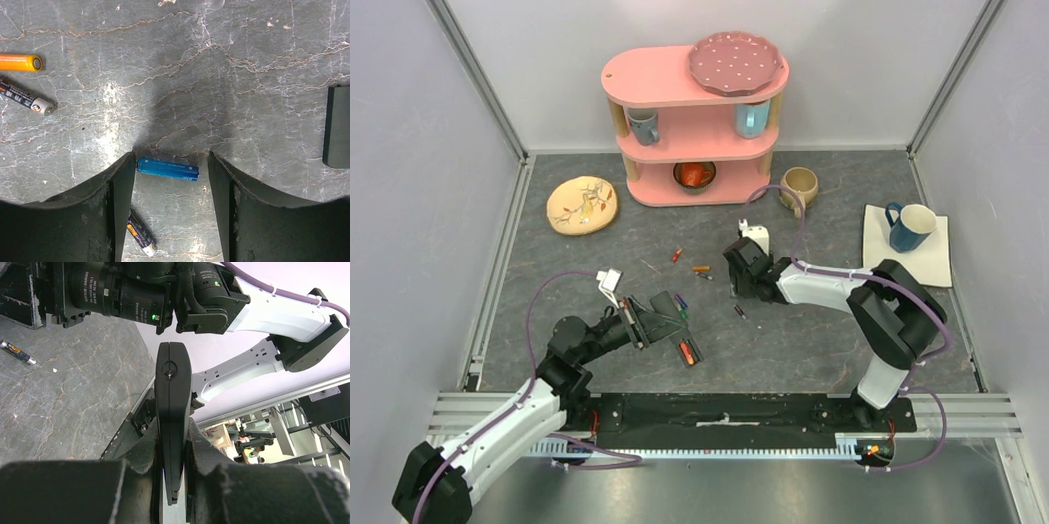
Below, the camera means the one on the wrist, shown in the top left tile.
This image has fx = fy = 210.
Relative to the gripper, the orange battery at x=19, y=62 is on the left.
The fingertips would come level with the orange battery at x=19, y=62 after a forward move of 0.037 m.
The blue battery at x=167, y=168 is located 0.008 m from the end effector's fingertips.
